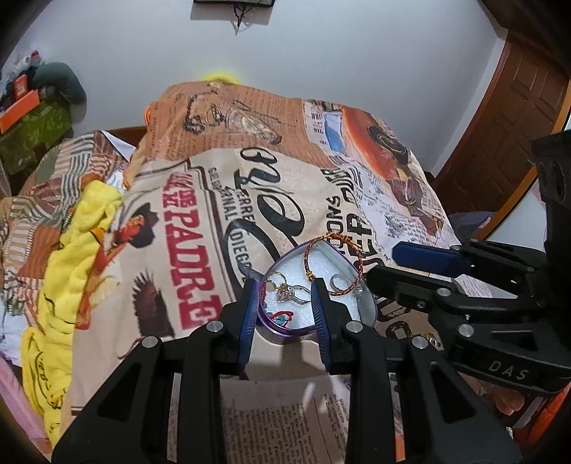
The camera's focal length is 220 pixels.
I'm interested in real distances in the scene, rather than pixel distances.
1. From the spot at (177, 132), how far is the spot at (321, 303)?
0.395 m
2. So how far away from us is the spot at (182, 102) in this picture?
0.365 m
3. How far off is the spot at (168, 231) from whoever took this picture?
0.182 m
4. Estimate the distance that separates the spot at (329, 60) and the spot at (302, 403).
1.426 m
5. Where along the depth axis is the spot at (302, 403), counting from the camera?
0.125 m
6. Checking: how far is the spot at (321, 303) from my camera right now?
0.096 m
7. distance from camera to the spot at (177, 132)?
0.344 m
